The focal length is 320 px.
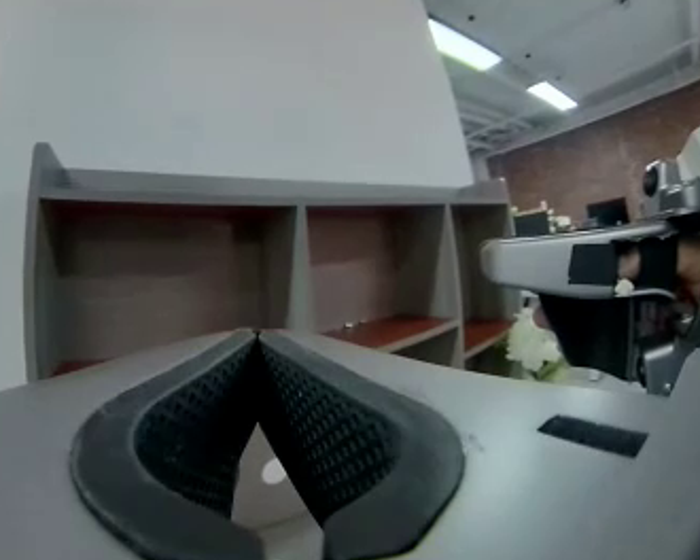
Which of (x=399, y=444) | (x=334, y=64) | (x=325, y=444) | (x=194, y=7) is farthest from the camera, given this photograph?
(x=334, y=64)

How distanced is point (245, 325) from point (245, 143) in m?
0.298

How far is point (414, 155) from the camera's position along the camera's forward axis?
744 millimetres

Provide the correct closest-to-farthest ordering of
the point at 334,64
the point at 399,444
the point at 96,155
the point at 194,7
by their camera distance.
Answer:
the point at 399,444 < the point at 96,155 < the point at 194,7 < the point at 334,64

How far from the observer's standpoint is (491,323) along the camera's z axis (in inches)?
31.18

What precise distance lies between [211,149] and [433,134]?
0.599 metres

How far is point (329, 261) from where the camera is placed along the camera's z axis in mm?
588

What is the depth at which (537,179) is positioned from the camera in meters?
5.331

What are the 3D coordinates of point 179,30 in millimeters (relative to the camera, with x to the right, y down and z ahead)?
(-274, -419, 377)

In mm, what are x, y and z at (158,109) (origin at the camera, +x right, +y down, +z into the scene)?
(-285, -251, 375)

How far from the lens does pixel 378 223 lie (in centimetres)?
66.1

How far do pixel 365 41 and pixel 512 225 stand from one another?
22.14 inches

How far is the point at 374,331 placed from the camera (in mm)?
582

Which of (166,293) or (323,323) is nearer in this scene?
(166,293)

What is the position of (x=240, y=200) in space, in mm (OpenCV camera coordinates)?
(-124, -89, 348)

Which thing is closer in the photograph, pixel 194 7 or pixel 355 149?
pixel 194 7

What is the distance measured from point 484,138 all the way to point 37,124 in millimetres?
6035

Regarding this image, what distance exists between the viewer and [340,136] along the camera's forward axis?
601 millimetres

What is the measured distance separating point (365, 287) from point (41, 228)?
21.11 inches

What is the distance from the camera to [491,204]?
70.2cm

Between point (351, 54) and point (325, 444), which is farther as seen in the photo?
point (351, 54)

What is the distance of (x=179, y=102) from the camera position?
39.5cm

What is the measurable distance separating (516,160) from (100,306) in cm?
648.6
